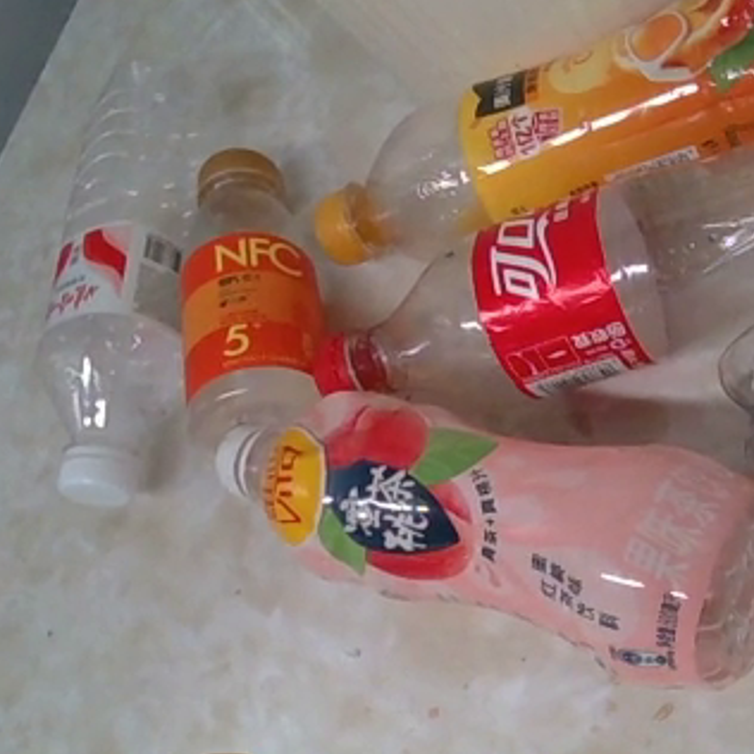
If this photo were rotated 90 degrees clockwise, would the pink-labelled bottle located at <645, 554> be above or below the orange-label bottle located at <254, 311>? Format: JSON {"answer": "below"}
If this image loads line by line from the bottom up, which of the orange-label bottle located at <254, 311> or the pink-labelled bottle located at <645, 554> appears on screen first? Format: JSON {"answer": "the pink-labelled bottle"}
To tow the pink-labelled bottle located at <645, 554> closer to the centre of the photo, which side of it should the rope be tied to, right or left? Format: JSON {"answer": "left"}
Which statement about distance from the camera is true: the pink-labelled bottle located at <645, 554> is nearer or the orange-label bottle located at <254, 311> is nearer? Format: JSON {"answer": "the pink-labelled bottle is nearer"}
Which would a tape measure from the camera show a bigger reading for, the pink-labelled bottle located at <645, 554> or the orange-label bottle located at <254, 311>? Format: JSON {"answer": "the orange-label bottle"}
A curtain is lowered over the photo from its top edge. Which of the orange-label bottle located at <254, 311> or the pink-labelled bottle located at <645, 554> gets covered first? Format: JSON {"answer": "the orange-label bottle"}
